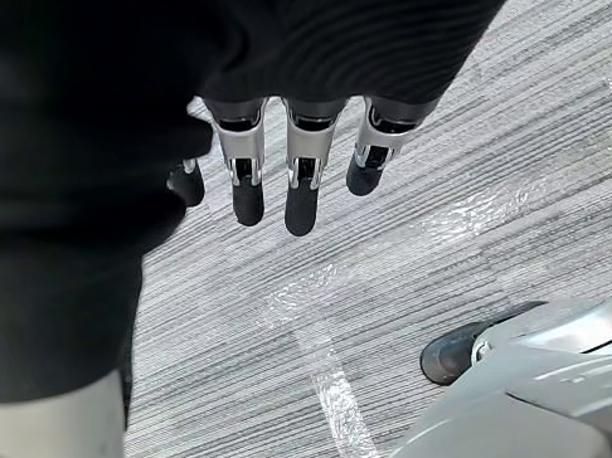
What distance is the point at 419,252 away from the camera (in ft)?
1.795

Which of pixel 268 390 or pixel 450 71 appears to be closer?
pixel 450 71

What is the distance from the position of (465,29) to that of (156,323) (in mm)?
709

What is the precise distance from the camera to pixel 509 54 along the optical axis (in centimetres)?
55.0

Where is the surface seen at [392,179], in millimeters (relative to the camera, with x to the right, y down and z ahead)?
(125, -72, 572)

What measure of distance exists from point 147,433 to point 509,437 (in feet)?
2.295

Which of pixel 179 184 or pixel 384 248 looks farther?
pixel 384 248

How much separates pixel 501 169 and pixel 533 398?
1.468 feet

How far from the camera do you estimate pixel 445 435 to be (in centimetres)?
14.4

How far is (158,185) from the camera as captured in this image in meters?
0.054

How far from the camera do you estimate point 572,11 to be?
21.06 inches

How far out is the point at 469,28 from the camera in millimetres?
68

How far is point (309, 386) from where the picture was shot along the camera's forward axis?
1.874 feet

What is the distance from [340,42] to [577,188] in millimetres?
553

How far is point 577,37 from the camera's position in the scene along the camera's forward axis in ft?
1.736

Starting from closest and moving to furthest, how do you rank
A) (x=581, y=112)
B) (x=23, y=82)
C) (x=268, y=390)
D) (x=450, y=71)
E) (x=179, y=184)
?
(x=23, y=82), (x=450, y=71), (x=179, y=184), (x=581, y=112), (x=268, y=390)

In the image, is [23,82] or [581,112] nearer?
[23,82]

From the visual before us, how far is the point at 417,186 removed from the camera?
560mm

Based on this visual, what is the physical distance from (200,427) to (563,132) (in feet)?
2.267

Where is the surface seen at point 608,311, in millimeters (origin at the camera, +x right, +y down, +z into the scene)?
(214, 59, 284)

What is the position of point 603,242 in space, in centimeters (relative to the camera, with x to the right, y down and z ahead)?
(36.0, 1.7, 49.0)

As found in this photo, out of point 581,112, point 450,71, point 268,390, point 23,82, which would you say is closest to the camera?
point 23,82

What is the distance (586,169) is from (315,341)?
423 millimetres
